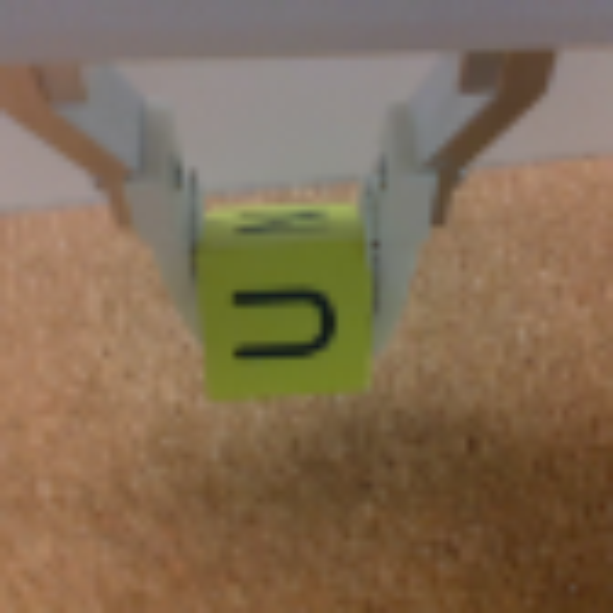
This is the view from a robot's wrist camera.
the cork table at <310, 514> depth value - 21.2cm
depth reading for the point at <383, 361> - 25.6cm
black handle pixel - Not in the image
